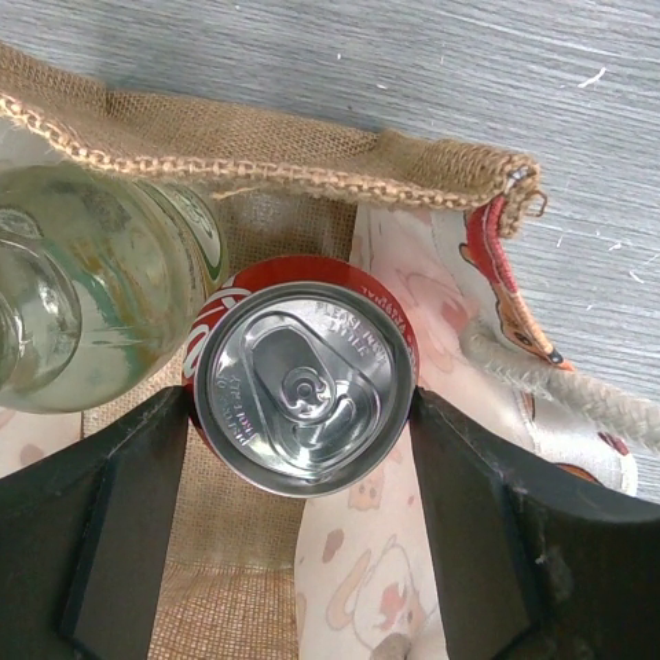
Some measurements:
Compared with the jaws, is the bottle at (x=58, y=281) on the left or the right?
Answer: I'm going with left.
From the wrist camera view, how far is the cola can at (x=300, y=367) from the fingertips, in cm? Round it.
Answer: About 2 centimeters.
